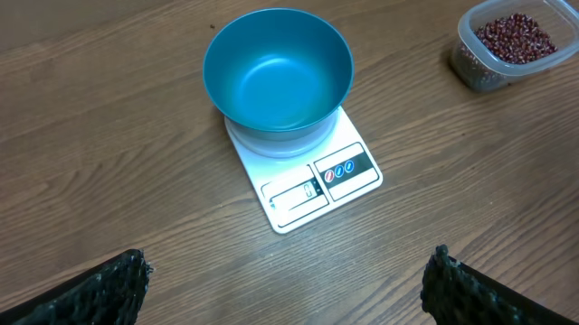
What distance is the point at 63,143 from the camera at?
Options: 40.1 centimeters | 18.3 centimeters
40.1 centimeters

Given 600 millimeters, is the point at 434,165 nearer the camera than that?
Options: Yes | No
Yes

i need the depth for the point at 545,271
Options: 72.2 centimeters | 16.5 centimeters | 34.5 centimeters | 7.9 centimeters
34.5 centimeters

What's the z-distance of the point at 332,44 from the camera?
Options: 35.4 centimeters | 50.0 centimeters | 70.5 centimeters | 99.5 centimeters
35.4 centimeters

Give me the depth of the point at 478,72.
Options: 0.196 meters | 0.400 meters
0.400 meters

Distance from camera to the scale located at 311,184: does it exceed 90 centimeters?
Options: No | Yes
No

